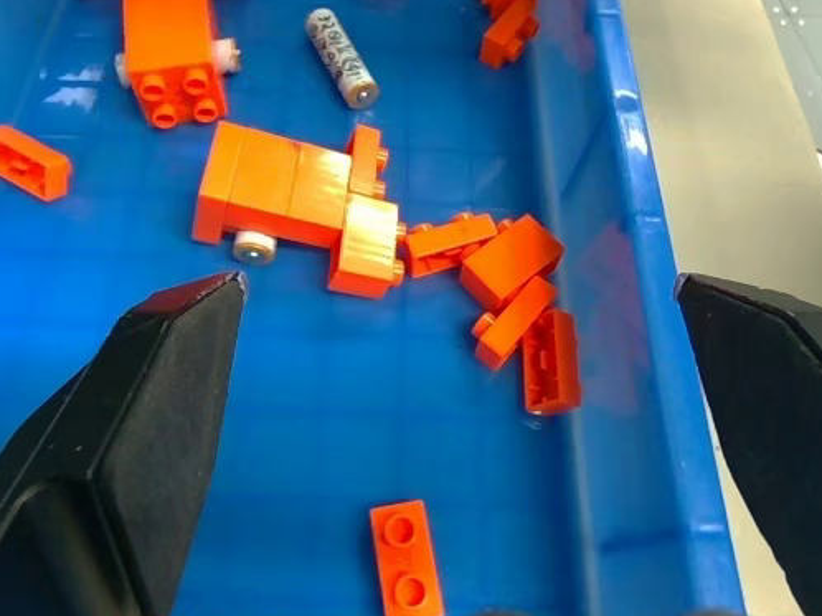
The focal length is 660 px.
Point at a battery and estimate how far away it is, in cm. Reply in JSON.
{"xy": [360, 91], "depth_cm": 24.7}
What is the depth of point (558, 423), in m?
0.198
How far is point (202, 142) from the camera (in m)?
0.242
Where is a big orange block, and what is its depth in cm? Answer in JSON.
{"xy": [411, 592], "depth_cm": 16.8}
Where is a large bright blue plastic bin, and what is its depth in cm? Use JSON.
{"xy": [583, 517], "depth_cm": 18.1}
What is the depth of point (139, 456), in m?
0.065
